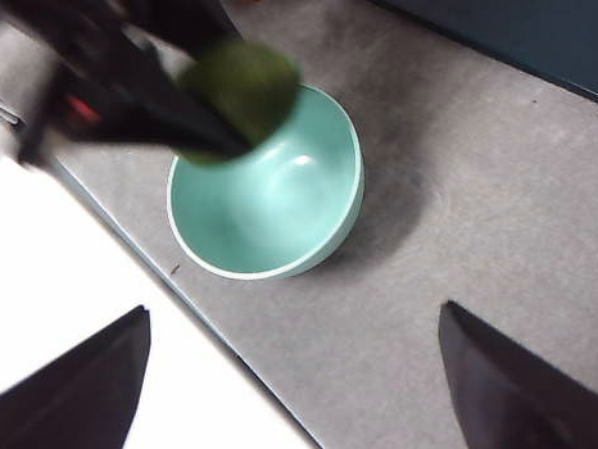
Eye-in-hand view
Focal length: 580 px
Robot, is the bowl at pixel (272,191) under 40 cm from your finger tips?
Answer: Yes.
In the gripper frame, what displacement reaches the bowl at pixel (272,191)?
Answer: Left 1.4 cm, down 7.0 cm, forward 24.7 cm.
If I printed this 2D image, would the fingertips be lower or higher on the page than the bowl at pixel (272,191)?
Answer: Lower.
